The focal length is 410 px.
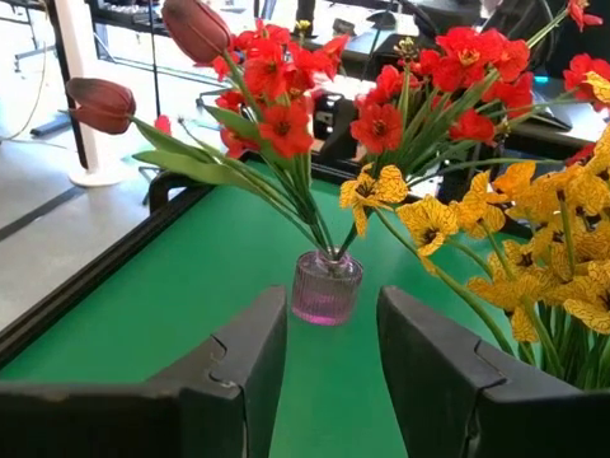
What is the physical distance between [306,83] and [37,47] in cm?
412.6

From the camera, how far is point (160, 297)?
444 millimetres

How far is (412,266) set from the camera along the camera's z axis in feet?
1.797

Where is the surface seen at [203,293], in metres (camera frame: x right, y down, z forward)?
(-0.113, 0.072, 0.458)

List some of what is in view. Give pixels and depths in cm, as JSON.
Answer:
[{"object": "small pink vase", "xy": [324, 286], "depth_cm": 40.9}]

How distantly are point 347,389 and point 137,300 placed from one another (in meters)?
0.237

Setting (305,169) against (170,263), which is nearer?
(305,169)

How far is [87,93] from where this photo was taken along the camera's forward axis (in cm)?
27.7

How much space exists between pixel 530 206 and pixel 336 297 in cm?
25.3

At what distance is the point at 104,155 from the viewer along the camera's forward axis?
2133 millimetres

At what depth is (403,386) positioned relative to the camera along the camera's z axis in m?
0.087

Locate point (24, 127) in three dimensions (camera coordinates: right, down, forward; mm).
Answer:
(-1743, -629, 2501)

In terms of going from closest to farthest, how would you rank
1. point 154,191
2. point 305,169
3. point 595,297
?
1. point 595,297
2. point 305,169
3. point 154,191

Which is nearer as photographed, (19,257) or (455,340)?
(455,340)

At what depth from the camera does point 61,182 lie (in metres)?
2.094

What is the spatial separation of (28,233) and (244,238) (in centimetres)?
162.6

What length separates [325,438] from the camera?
0.340 meters

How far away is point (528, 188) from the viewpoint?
195 millimetres
